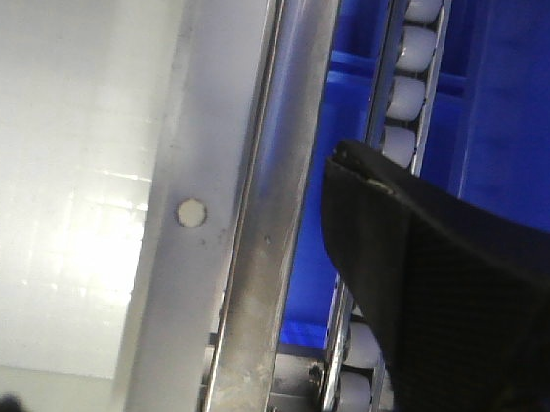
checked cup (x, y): not in view
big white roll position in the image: not visible
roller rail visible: true
